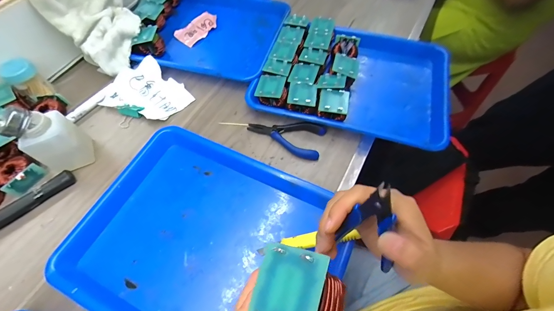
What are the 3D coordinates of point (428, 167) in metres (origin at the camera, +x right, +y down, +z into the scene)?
(0.371, 0.030, 0.629)

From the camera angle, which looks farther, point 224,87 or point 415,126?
point 224,87

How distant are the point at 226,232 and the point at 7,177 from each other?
340 millimetres

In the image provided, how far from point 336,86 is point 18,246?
0.518 meters

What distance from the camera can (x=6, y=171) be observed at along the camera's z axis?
1.271 feet

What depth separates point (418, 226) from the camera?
7.52 inches

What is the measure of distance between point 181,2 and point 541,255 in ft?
2.565

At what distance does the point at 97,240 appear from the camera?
0.344 m

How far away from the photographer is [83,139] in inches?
16.34

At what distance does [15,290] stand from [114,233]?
0.130 metres

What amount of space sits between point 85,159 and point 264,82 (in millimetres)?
306

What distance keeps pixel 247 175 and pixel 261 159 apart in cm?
4.0

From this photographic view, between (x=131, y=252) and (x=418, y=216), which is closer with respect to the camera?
(x=418, y=216)

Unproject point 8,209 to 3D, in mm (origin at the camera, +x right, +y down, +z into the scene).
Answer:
(-381, 77, 365)

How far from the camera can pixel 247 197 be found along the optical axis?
37.9 centimetres

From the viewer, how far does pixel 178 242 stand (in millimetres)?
352

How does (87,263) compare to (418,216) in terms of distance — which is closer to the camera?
(418,216)

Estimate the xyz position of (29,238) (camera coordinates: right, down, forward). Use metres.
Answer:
(-0.350, 0.117, 0.363)

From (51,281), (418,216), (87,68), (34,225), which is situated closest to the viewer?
(418,216)

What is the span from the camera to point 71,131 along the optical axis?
0.384 meters

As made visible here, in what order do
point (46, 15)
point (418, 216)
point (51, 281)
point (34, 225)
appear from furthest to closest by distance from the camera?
point (46, 15) > point (34, 225) > point (51, 281) > point (418, 216)

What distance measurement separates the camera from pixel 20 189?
0.383m

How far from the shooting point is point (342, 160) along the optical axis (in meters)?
0.411
